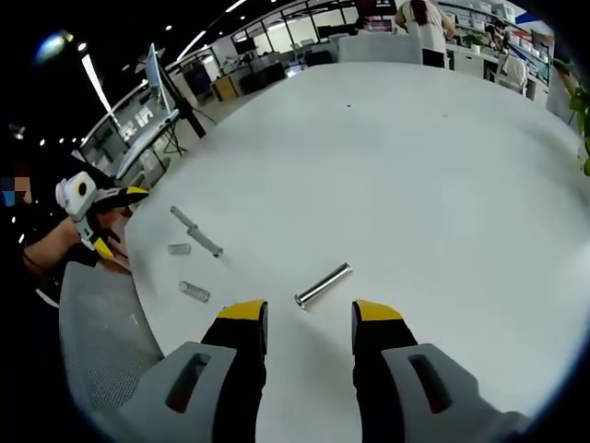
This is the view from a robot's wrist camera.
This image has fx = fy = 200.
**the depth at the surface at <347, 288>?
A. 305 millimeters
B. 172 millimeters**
B.

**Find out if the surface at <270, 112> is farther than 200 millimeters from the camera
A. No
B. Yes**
B.

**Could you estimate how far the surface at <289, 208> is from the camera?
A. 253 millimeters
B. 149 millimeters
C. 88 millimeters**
A.

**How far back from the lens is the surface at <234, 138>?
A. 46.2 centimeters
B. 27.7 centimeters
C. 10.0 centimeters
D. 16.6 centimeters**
A.

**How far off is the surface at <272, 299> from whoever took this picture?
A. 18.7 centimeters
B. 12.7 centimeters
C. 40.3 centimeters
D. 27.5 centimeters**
A.

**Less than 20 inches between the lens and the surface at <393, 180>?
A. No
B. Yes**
B.

